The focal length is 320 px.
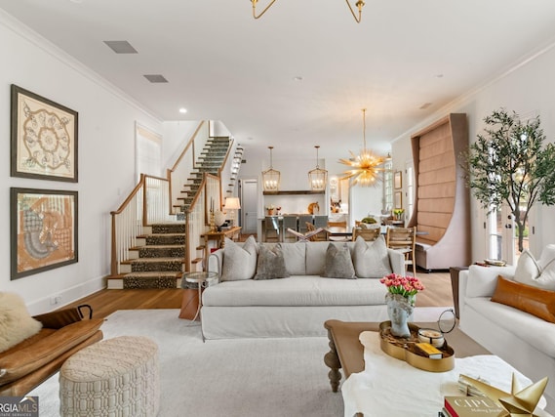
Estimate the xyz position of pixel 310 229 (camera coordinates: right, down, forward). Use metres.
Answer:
(0.79, 0.51, 7.58)

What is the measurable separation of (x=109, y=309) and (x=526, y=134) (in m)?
5.66

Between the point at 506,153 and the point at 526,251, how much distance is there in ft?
4.77

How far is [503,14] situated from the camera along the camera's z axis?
3.22m

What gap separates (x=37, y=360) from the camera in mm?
1881

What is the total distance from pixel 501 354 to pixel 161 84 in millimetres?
5584

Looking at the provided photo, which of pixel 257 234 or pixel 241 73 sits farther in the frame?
pixel 257 234

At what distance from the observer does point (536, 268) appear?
2.68 m

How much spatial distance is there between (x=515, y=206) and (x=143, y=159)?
6460mm

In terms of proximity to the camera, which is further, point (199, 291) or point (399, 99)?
point (399, 99)

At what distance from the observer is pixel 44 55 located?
13.2 feet

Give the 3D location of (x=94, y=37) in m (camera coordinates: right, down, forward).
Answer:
(-2.14, -2.00, 3.83)

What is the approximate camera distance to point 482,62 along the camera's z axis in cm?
433

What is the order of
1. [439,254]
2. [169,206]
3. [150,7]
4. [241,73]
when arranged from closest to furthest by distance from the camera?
[150,7] < [241,73] < [439,254] < [169,206]

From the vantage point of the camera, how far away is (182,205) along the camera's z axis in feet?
25.7

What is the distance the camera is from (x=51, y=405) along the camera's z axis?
7.13ft

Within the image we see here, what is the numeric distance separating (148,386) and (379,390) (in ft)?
4.43

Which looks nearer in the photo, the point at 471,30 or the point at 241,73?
the point at 471,30

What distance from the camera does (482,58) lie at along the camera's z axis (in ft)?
13.8

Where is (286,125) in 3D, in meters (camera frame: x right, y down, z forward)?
(0.22, -2.04, 7.86)

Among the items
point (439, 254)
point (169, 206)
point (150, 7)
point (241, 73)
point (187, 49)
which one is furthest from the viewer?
point (169, 206)

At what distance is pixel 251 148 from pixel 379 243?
797cm

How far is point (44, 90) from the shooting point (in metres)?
4.04
